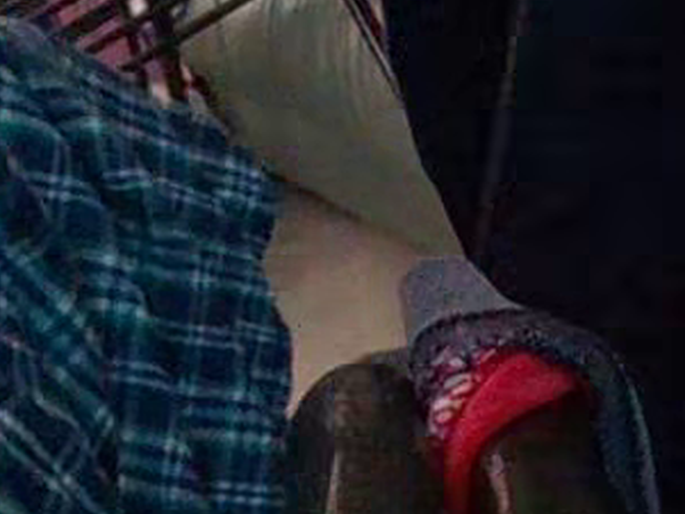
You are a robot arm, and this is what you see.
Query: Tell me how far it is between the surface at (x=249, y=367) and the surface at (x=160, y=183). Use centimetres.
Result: About 5.9 centimetres.
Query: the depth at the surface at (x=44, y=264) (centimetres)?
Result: About 21.0 centimetres.
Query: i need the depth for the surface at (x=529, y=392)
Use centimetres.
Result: About 7.5 centimetres.
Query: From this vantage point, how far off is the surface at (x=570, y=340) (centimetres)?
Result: About 8.0 centimetres.
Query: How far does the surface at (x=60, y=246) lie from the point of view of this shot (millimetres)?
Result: About 219 millimetres.
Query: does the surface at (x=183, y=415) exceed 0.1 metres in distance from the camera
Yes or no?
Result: Yes.
